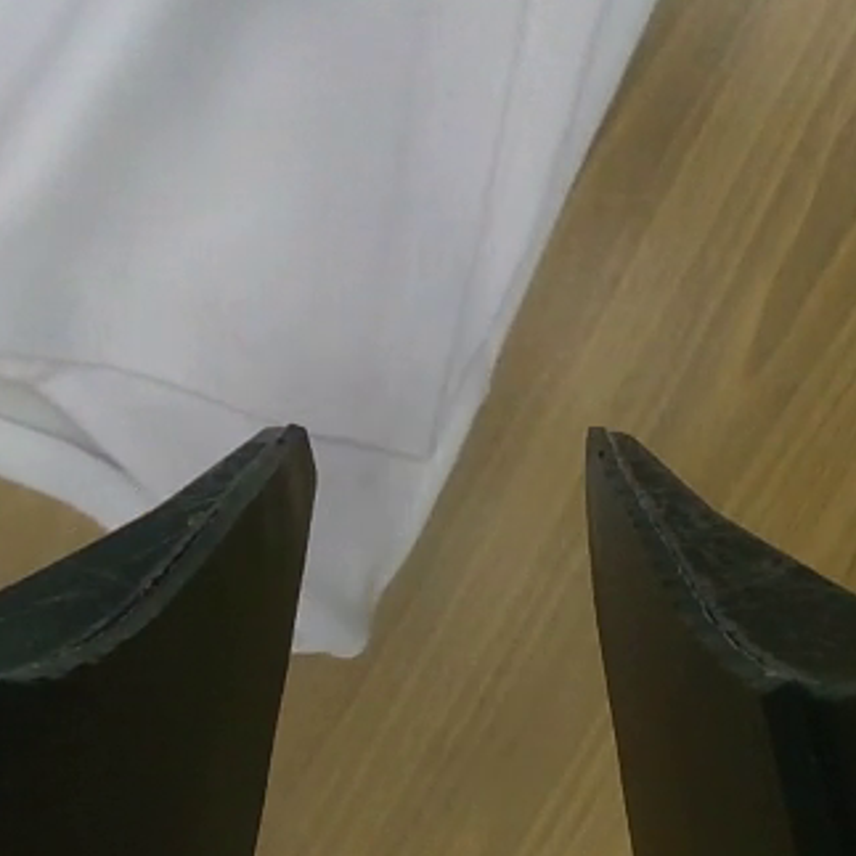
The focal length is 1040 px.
- Is the gripper going to be short of the white cloth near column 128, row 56 even after moving 11 cm in the direction it points?
a: No b: Yes
- a
- right of the claw: the white cloth?
a: No b: Yes
- a
